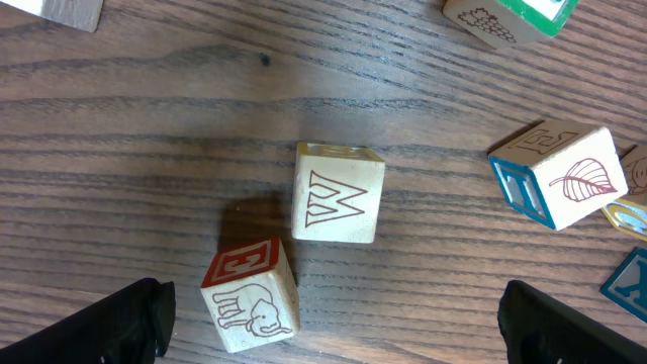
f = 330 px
Q: Is the gripper currently to the right of the leaf cube at (556, 174), so that it must move left? (Y/N)
A: N
Q: So if I just push forward from here, do I pass within 0.016 m of the elephant cube at (251, 297)? (Y/N)
A: N
Q: After a 0.008 m push forward along its pointing axis, is the end effector still shy of the elephant cube at (251, 297)? (Y/N)
A: Y
Q: Range to the leaf cube at (556, 174)? Answer in a sentence.
A: It's about 0.118 m away.
